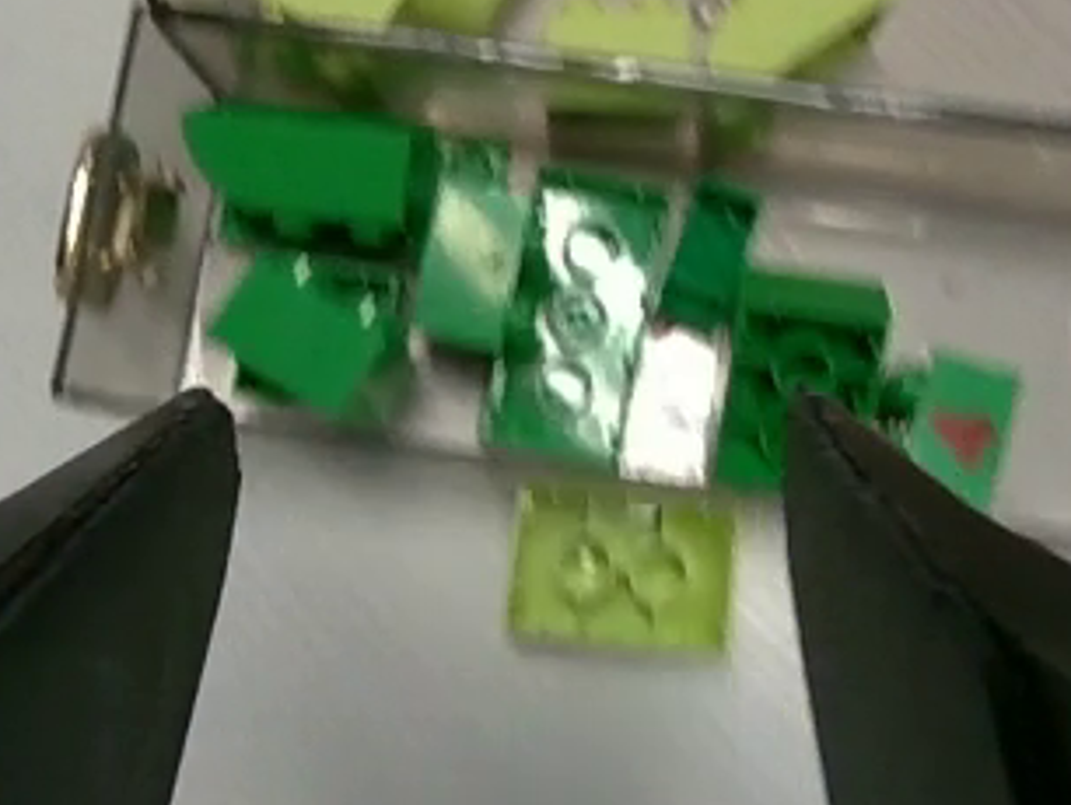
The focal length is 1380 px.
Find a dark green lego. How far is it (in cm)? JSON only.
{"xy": [810, 330], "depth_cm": 28.8}
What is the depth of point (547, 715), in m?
0.30
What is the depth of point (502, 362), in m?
0.30
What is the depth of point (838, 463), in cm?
12.3
